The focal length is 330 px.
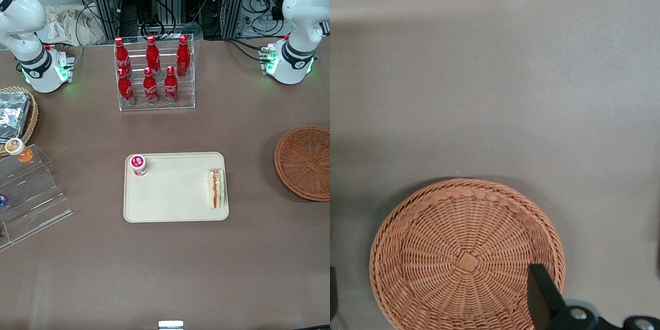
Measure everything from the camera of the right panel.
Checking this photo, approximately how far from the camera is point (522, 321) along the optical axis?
527 millimetres

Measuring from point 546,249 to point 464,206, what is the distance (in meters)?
0.140

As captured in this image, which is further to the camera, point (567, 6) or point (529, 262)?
point (529, 262)

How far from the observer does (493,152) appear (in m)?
0.510

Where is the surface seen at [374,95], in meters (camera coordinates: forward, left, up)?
(0.482, 0.183, 0.105)

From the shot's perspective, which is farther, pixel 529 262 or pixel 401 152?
pixel 529 262

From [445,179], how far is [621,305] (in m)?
0.376

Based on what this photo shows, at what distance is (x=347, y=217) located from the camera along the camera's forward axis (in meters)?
0.517

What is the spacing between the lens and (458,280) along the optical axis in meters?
0.540

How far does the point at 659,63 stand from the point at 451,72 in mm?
312

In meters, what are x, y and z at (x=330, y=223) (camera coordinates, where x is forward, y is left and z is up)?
(0.517, 0.268, -0.095)

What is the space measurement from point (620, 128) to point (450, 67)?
0.910 ft

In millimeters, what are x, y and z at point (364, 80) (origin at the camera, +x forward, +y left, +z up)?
(477, 196, 127)

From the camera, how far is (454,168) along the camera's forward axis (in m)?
0.511

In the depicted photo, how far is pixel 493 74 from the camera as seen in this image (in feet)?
1.597

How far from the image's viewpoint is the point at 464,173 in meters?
0.514

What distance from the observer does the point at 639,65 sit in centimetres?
49.8

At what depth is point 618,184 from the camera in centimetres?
53.5

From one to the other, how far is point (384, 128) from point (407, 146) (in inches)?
1.77

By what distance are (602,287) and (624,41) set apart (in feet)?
1.313

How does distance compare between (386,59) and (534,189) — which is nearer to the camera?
(386,59)
